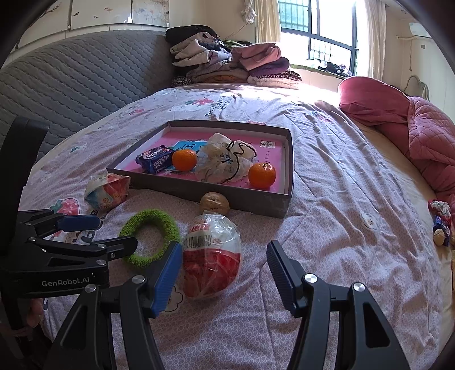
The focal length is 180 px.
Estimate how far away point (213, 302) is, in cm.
13.4
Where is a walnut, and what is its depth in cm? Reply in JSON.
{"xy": [214, 203], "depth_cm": 19.3}
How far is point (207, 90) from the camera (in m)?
0.733
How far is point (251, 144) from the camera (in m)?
0.341
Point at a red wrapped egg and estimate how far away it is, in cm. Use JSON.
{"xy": [212, 256], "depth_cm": 12.0}
